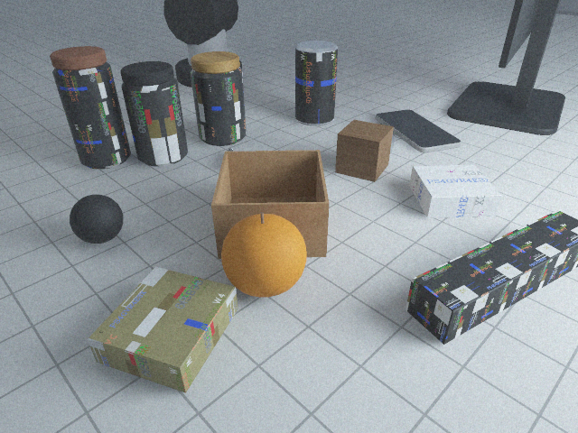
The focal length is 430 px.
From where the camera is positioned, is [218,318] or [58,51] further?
[58,51]

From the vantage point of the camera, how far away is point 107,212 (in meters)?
0.42

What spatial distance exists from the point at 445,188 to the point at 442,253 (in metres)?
0.09

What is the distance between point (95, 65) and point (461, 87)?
68.7 centimetres

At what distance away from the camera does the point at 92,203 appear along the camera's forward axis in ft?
1.38

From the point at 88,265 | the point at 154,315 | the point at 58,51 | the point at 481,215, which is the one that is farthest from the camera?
the point at 58,51

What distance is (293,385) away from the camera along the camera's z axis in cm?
30.5

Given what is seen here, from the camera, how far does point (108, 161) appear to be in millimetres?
577

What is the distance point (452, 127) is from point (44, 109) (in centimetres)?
72.2

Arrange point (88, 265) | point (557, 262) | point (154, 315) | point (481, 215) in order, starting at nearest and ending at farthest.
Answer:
point (154, 315) → point (557, 262) → point (88, 265) → point (481, 215)

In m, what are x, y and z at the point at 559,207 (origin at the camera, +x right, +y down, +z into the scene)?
(0.314, -0.011, 0.497)

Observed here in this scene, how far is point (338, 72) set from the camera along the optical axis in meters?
0.97

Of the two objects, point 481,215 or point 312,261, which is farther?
point 481,215

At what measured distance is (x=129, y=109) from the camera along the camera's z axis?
0.55m

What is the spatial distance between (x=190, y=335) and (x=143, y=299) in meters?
0.06

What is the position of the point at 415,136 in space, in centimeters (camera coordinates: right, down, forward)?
(19.2, -12.1, 64.8)

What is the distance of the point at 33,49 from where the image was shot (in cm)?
119.4

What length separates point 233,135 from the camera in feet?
2.09

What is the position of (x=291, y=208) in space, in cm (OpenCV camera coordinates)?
(0.2, -0.7, 39.2)

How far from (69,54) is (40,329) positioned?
1.104 ft

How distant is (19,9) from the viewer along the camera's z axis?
1.81m

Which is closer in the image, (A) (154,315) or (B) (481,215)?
(A) (154,315)

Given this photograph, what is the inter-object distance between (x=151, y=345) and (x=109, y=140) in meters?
0.35
